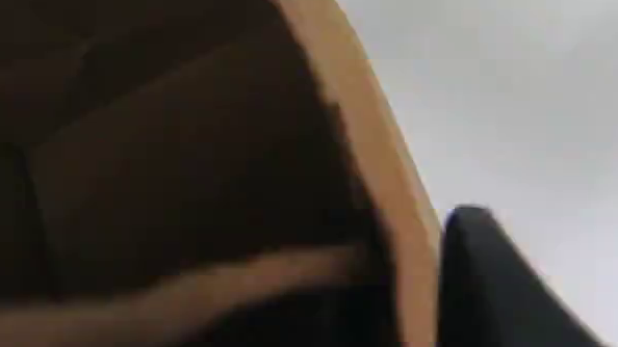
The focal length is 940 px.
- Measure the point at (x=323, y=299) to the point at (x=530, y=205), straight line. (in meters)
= 0.261
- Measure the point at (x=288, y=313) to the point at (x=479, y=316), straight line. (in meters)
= 0.021
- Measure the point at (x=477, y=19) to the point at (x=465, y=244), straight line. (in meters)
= 0.264
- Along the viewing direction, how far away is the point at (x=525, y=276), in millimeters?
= 97
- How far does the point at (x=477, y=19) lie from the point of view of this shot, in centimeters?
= 36.0
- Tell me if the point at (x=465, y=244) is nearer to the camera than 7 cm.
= No
